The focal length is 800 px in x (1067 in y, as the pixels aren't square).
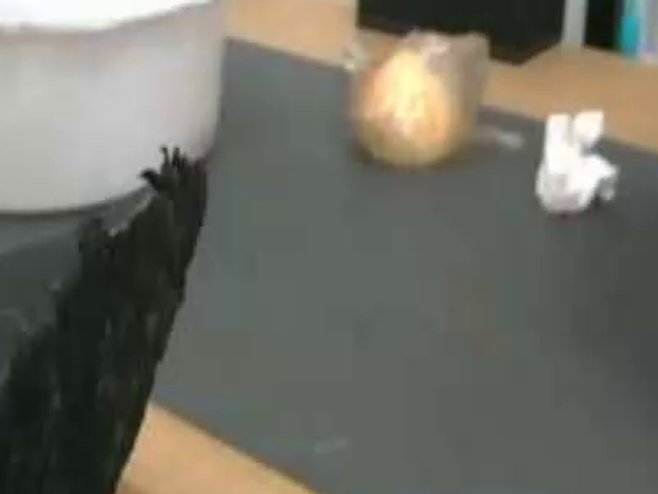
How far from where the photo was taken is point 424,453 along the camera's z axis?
0.33 m

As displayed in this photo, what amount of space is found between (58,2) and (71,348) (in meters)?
0.59

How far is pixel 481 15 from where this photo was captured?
0.81 metres

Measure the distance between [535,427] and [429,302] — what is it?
9.6 cm

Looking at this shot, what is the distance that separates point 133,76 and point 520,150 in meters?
0.27

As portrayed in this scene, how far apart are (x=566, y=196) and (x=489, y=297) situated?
0.339ft

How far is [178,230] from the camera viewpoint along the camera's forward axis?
0.403 ft

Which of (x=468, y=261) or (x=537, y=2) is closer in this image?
(x=468, y=261)

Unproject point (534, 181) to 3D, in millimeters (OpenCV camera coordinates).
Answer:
(143, -34, 538)

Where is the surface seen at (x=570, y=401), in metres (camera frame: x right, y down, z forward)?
(0.110, 0.053, 0.355)

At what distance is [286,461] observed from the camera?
335 mm

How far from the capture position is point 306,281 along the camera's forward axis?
17.42 inches

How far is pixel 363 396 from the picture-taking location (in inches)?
14.30

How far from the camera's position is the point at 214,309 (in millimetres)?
421

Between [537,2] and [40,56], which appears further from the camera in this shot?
[537,2]

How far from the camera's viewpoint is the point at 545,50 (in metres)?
0.83

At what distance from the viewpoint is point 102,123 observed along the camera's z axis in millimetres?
483

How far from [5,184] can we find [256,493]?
0.24m

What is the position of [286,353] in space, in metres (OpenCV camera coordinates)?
(-0.018, 0.037, 0.390)

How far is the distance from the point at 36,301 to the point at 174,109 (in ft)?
1.44
